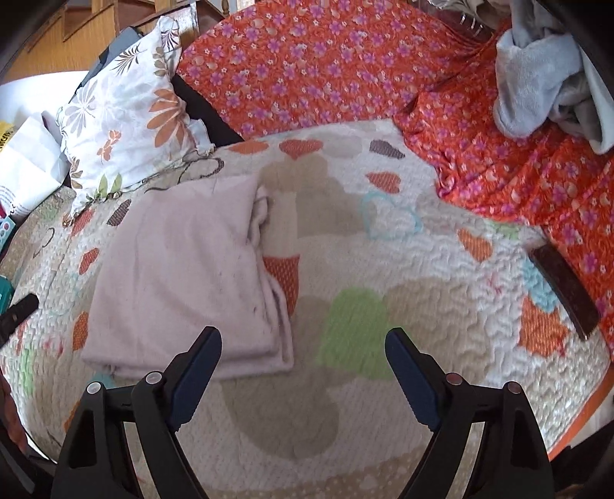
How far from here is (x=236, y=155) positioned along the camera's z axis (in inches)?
16.92

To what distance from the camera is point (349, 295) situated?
231 mm

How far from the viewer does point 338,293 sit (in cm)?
23.3

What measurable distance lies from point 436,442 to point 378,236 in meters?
0.26

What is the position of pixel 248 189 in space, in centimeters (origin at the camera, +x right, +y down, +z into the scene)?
(-7.2, -9.9, 29.8)

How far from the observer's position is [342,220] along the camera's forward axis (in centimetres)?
30.0

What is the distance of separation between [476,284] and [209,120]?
614 mm

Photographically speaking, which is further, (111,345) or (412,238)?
(412,238)

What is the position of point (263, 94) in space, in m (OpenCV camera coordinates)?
(-0.093, -0.395, 0.441)

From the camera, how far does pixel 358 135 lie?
451 millimetres

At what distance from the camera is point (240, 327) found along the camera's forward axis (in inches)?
7.13

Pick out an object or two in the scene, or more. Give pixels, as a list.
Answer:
- grey crumpled cloth [549, 77]

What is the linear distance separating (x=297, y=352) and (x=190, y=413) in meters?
0.14

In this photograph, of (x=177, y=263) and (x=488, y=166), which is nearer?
(x=177, y=263)

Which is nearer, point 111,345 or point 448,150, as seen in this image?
point 111,345

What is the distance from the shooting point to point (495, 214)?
27.3 centimetres

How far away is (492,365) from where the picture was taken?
0.507ft

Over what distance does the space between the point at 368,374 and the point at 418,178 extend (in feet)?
1.08
